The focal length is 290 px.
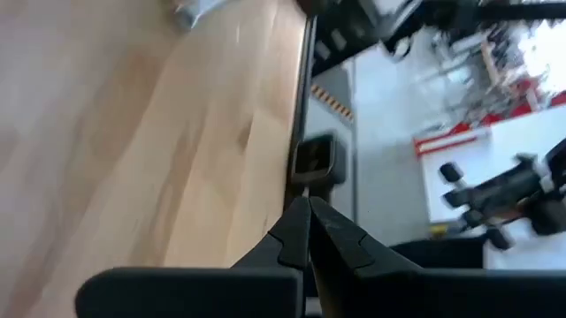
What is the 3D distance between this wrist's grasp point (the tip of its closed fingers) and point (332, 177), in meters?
0.144

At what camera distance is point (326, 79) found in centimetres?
202.3

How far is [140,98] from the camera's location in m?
0.191

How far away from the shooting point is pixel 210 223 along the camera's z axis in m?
0.207

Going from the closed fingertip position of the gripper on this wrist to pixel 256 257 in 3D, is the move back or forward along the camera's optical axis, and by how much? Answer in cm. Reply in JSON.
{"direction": "back", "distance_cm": 4.8}

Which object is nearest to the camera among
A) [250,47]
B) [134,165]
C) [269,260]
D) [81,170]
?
[269,260]

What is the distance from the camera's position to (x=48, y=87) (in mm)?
154

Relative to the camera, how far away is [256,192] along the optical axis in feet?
0.812

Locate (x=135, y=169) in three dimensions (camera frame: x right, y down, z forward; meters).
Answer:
(-0.093, 0.005, 0.178)

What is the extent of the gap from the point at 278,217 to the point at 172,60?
0.156 metres

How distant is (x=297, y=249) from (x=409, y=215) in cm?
270.2

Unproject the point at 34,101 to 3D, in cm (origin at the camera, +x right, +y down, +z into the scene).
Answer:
(-13.1, -3.2, 14.8)

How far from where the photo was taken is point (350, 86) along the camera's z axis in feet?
7.585

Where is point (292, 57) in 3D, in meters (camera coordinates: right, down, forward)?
(0.009, -0.126, 0.347)

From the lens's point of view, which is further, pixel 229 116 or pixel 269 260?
pixel 229 116

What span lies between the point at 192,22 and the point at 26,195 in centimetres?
17.8

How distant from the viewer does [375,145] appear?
7.727 feet

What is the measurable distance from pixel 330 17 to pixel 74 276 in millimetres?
596

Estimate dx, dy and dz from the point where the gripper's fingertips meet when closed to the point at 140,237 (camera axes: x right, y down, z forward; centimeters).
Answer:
(-9.6, 2.6, 6.0)

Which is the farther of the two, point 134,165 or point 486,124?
point 486,124

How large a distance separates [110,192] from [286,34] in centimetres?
27.5

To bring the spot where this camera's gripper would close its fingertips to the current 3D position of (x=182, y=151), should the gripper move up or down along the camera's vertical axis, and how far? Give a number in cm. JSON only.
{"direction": "up", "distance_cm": 2.6}

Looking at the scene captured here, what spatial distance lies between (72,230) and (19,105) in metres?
0.069

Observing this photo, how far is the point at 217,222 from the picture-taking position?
21.1cm

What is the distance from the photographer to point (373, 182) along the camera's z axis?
84.29 inches

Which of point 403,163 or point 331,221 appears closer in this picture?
point 331,221

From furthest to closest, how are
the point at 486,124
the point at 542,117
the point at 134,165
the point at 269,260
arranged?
the point at 486,124
the point at 542,117
the point at 134,165
the point at 269,260
